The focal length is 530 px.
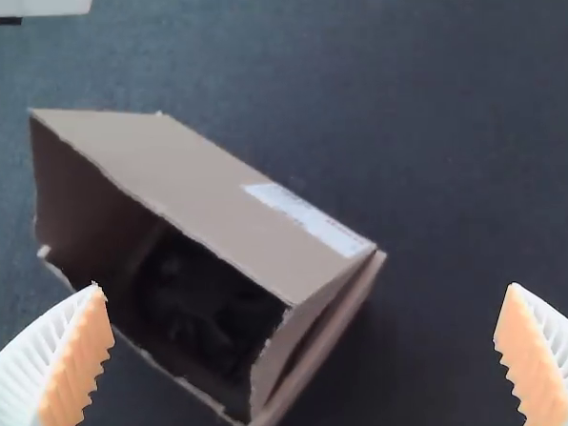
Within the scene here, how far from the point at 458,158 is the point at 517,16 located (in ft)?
0.772

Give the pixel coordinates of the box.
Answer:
(225, 209)

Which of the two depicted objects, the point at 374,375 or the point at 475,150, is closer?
the point at 374,375

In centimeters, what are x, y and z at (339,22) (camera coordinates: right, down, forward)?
(5.5, -19.3, 49.8)

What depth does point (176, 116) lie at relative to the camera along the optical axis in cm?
44.9

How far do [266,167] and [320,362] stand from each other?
16.7cm

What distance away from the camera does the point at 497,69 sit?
473 mm

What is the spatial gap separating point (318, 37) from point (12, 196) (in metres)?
0.329

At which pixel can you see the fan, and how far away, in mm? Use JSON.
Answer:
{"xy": [199, 303], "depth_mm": 349}

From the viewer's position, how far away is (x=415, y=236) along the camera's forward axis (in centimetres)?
39.5

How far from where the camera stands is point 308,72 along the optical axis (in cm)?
46.8

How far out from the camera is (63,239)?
0.981 feet

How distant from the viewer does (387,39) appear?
1.601 ft

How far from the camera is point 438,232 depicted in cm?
39.6

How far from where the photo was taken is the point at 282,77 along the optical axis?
466 mm

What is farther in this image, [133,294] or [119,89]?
[119,89]

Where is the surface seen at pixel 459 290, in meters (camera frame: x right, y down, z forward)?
(0.132, 0.058, 0.374)

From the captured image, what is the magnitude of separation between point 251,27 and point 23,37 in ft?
0.916

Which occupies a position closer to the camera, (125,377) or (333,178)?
(125,377)
